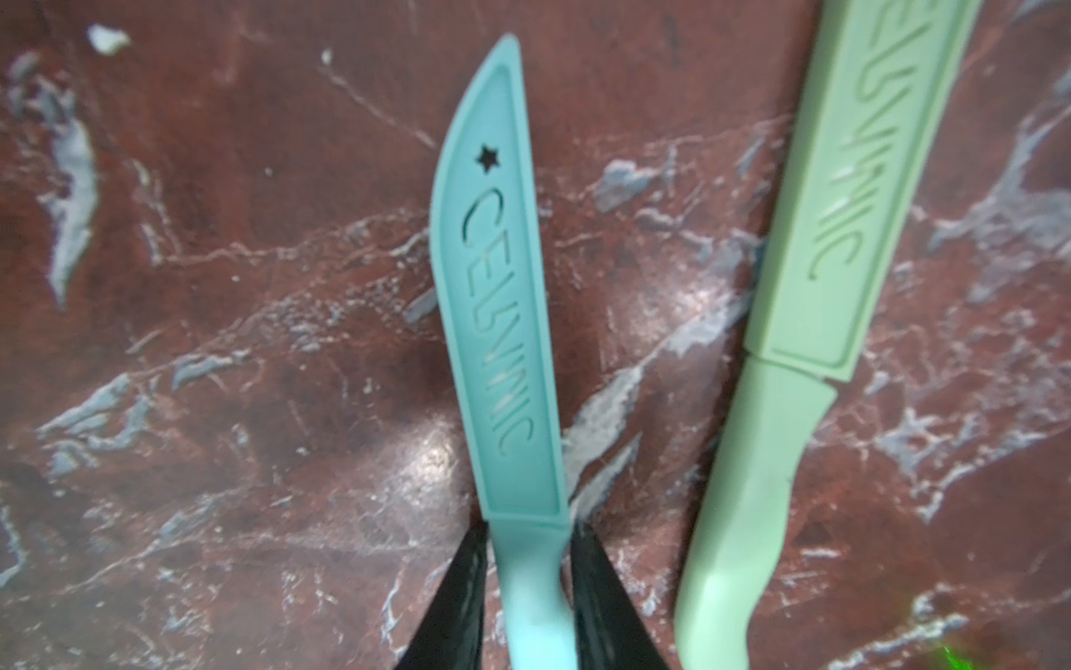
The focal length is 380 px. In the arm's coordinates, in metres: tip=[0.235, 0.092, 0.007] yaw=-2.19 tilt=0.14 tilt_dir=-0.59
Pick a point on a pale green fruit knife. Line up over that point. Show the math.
Pale green fruit knife: pixel (887, 57)
Where the gripper would land: (528, 544)
Error right in the image ≈ 0.055 m
Error up in the image ≈ 0.097 m
Image right, in the arm's axes = (cos(yaw), sin(yaw)) = (cos(-2.19), sin(-2.19)) = (-0.580, -0.814)
Image up, in the arm's axes = (-sin(yaw), cos(yaw)) = (0.814, -0.580)
Move = error right × image right + error up × image up = 0.055 × (-0.580, -0.814) + 0.097 × (0.814, -0.580) = (0.047, -0.101) m
Goal = tip + move = (0.235, 0.092) + (0.047, -0.101) = (0.282, -0.009) m
Distance to move = √(0.047² + (-0.101)²) = 0.111 m
Lined up to begin with (within 0.02 m)? 0.111 ≥ 0.02, so no
